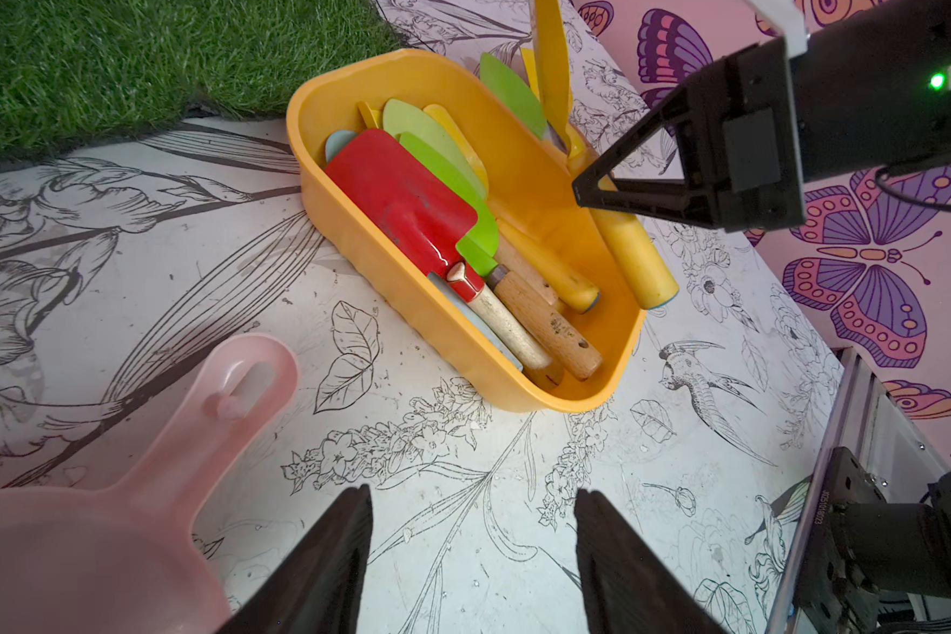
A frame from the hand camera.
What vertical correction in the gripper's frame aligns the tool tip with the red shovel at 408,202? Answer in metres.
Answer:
Up by 0.041 metres
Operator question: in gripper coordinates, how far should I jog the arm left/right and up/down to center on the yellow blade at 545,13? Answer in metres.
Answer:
Right by 0.039 metres / up by 0.132 metres
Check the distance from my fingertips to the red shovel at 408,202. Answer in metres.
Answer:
Approx. 0.166 metres
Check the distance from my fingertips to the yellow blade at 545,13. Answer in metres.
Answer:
Approx. 0.232 metres
